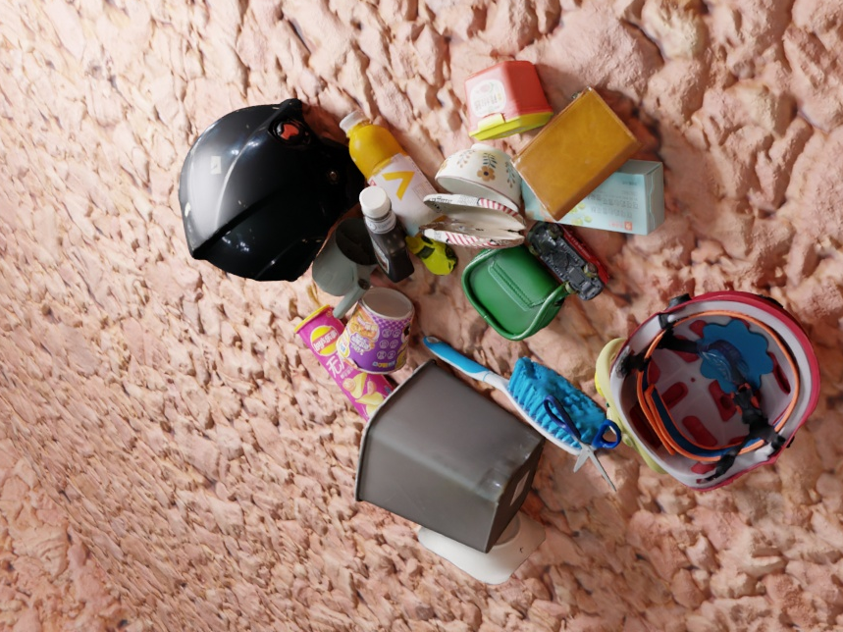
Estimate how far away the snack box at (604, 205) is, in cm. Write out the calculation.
Endpoints: (522, 196), (664, 196)
Actual size ≈ 16.9 cm
Size in the image = 664 − 522 = 142 px
Focal length ≈ 900 px
Distance = focal length × actual size ÷ size in the image = 900 × 16.9 ÷ 142 = 107.1 cm
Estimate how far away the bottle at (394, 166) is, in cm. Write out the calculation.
Endpoints: (347, 114), (431, 222)
Actual size ≈ 18.7 cm
Size in the image = √((431 − 347)² + (222 − 114)²) = 137 px
Distance = focal length × actual size ÷ size in the image = 900 × 18.7 ÷ 137 = 122.8 cm
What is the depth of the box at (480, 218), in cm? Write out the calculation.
Endpoints: (425, 203), (525, 220)
Actual size ≈ 13.0 cm
Size in the image = √((525 − 425)² + (220 − 203)²) = 101 px
Distance = focal length × actual size ÷ size in the image = 900 × 13.0 ÷ 101 = 115.8 cm
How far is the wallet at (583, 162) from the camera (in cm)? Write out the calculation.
Endpoints: (530, 189), (616, 114)
Actual size ≈ 13.1 cm
Size in the image = √((616 − 530)² + (189 − 114)²) = 114 px
Distance = focal length × actual size ÷ size in the image = 900 × 13.1 ÷ 114 = 103.4 cm
